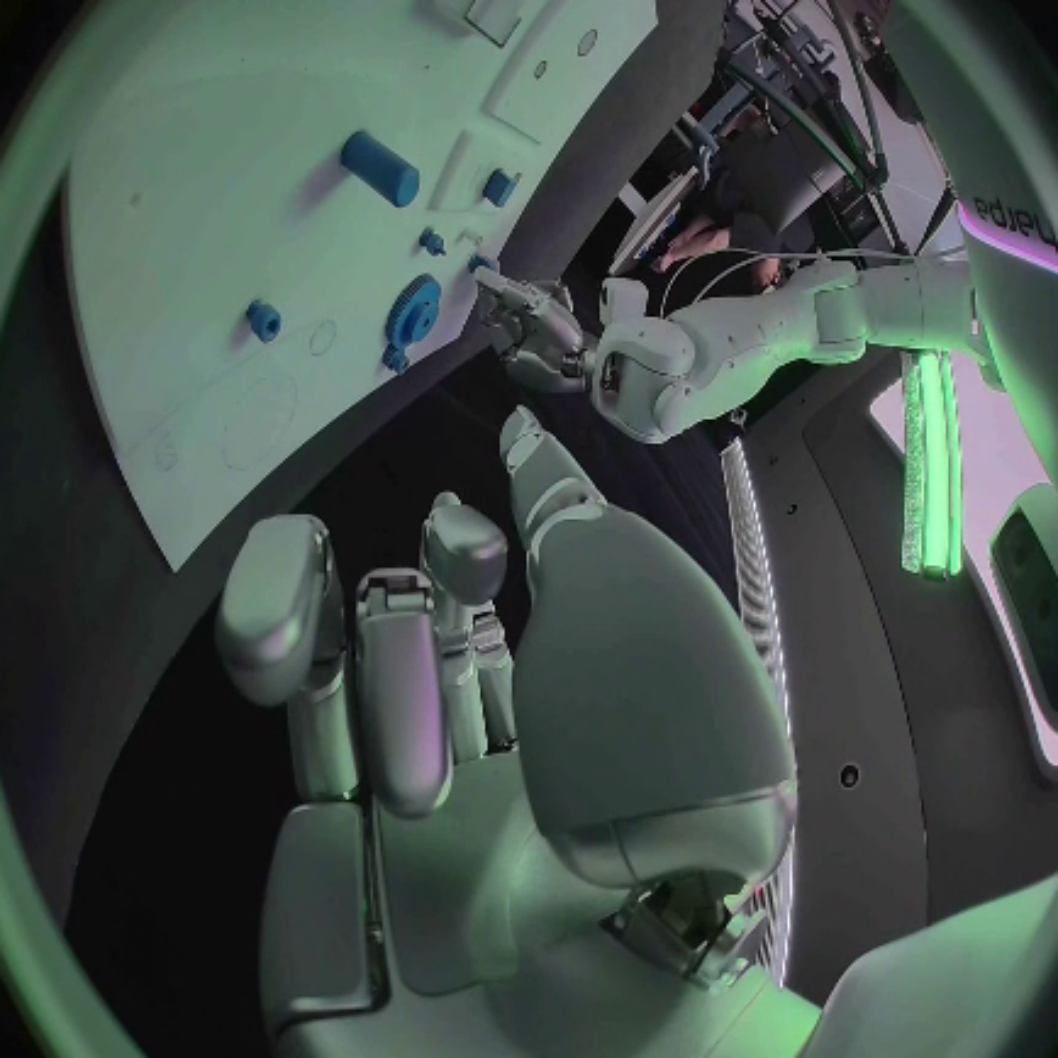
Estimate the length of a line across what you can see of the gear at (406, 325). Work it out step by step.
Actual size ≈ 7.5 cm
Opposite edges: (385, 362), (434, 281)
Size in the image = √((434 − 385)² + (362 − 281)²) = 95 px
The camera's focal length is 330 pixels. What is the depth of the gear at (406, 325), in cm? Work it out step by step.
Distance = focal length × actual size ÷ size in the image = 330 × 7.5 ÷ 95 = 26.1 cm
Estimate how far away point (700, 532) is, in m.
1.78
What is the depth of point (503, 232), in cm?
29.3
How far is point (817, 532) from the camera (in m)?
1.47
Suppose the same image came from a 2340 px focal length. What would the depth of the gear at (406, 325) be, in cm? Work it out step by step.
Distance = focal length × actual size ÷ size in the image = 2340 × 7.5 ÷ 95 = 184.7 cm
